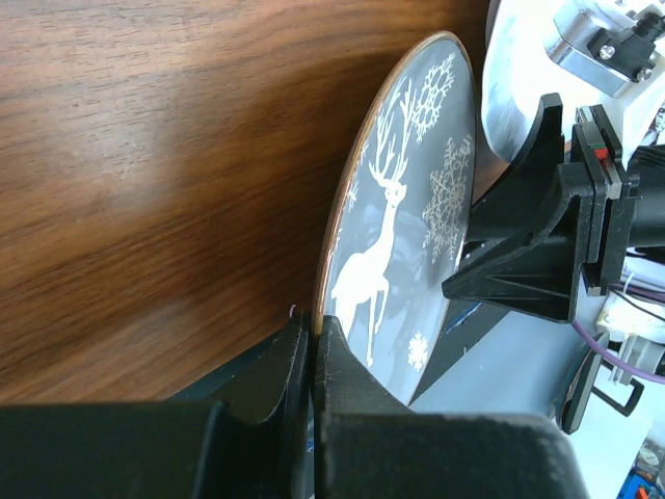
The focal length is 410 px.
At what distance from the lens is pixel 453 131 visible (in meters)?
0.25

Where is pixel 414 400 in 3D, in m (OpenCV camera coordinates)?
(0.065, 0.129, 0.352)

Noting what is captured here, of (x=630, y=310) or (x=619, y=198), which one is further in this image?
(x=630, y=310)

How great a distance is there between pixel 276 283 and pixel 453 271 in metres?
0.15

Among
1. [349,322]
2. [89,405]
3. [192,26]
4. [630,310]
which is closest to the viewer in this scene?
[89,405]

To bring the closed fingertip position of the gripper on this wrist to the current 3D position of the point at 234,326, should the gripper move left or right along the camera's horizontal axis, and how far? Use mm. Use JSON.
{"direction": "left", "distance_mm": 43}

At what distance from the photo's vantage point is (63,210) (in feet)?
0.43

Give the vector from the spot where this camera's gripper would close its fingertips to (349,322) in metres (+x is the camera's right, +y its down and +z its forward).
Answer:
(0.013, 0.008, 0.038)

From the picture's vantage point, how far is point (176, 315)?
173 mm

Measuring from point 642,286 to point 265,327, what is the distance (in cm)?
78.9

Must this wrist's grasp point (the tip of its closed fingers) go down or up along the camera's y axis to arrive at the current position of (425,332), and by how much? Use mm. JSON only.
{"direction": "down", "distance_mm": 31}

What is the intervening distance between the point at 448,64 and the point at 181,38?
0.418ft

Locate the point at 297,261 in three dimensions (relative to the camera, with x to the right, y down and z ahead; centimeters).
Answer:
(-2.2, 0.4, 21.0)

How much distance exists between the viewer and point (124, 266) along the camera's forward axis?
15.1cm

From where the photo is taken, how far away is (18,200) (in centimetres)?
12.2

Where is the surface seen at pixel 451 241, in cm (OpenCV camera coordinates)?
(8.1, -0.8, 29.2)

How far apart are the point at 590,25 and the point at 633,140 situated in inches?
2.69

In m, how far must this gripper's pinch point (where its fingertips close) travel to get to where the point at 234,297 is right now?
0.06

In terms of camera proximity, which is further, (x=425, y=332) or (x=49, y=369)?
(x=425, y=332)

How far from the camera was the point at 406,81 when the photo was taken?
0.17 m

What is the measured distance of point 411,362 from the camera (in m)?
0.27

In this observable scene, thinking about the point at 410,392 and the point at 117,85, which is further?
the point at 410,392

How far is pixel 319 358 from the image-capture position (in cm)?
9.9

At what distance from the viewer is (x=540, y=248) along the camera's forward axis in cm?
22.4

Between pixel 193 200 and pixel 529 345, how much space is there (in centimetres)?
50.9

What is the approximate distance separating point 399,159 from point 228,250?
0.303 feet

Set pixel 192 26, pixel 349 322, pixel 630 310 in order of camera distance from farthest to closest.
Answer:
pixel 630 310
pixel 349 322
pixel 192 26
